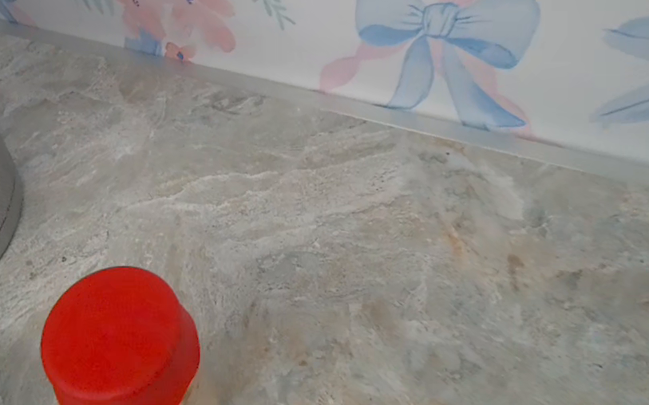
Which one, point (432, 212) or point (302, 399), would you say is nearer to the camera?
point (302, 399)

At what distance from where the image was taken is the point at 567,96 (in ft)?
1.58

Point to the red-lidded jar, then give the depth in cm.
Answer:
(128, 369), 21.9 cm

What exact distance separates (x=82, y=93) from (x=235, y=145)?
18.1 centimetres

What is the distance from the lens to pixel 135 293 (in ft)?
0.79

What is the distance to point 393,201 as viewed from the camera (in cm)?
44.8

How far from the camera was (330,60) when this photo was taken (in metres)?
0.53

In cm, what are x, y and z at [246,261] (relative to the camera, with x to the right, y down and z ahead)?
(-6.3, 4.3, 40.9)

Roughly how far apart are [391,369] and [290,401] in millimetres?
69

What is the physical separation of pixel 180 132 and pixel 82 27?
0.22m

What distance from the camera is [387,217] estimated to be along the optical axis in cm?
43.8

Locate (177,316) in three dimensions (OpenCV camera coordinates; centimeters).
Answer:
(-6.8, 4.8, 23.4)

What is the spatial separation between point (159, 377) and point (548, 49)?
0.39 m

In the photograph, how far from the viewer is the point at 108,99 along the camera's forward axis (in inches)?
20.71

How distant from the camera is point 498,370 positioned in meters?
0.36

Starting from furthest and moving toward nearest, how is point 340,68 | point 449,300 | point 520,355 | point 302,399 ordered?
point 340,68 > point 449,300 > point 520,355 > point 302,399

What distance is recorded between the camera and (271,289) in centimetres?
39.3

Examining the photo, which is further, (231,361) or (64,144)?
(64,144)
